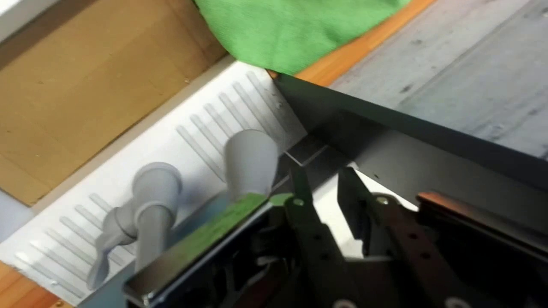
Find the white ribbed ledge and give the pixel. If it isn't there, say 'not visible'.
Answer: (184, 154)
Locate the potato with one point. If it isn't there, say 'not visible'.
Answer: not visible
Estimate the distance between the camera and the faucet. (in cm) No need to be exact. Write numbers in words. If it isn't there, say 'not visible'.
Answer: twenty-nine centimetres
